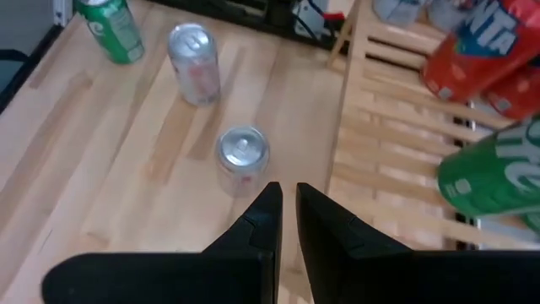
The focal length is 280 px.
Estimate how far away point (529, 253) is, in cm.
3.6
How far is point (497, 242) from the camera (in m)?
0.250
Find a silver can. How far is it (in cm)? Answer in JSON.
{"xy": [242, 149], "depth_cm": 30.6}
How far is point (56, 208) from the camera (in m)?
0.373
